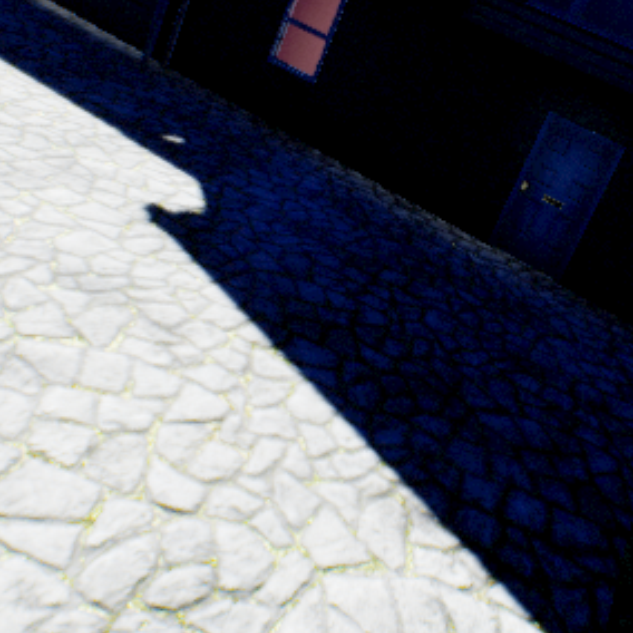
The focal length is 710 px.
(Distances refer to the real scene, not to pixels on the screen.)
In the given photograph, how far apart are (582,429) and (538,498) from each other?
1467 mm

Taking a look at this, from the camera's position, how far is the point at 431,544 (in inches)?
187

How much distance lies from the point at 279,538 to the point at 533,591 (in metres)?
1.65

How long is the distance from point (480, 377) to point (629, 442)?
1579mm

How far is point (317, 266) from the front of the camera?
7837 mm

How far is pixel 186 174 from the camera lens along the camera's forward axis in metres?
8.81

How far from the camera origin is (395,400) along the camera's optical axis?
6.06 meters

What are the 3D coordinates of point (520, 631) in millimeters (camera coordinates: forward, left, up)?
(4380, -1208, -1786)

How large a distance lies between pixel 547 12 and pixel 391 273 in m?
3.94

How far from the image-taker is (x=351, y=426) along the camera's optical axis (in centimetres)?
555

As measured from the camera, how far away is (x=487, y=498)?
5.35m

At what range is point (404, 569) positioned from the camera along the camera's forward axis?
4.51m

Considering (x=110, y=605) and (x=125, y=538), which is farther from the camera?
(x=125, y=538)

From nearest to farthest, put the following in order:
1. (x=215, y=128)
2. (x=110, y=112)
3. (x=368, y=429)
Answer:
(x=368, y=429)
(x=110, y=112)
(x=215, y=128)

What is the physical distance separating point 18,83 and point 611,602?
8836 mm

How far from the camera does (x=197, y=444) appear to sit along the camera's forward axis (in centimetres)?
486

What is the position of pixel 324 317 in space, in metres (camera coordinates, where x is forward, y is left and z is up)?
(6.88, -0.11, 0.02)

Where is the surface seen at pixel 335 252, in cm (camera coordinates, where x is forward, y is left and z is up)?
(834, -25, 75)

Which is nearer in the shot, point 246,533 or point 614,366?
point 246,533

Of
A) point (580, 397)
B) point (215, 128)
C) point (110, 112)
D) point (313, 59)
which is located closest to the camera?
point (580, 397)

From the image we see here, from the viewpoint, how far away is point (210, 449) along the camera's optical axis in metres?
4.87

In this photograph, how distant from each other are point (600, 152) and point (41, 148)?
7181mm

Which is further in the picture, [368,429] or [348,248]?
[348,248]
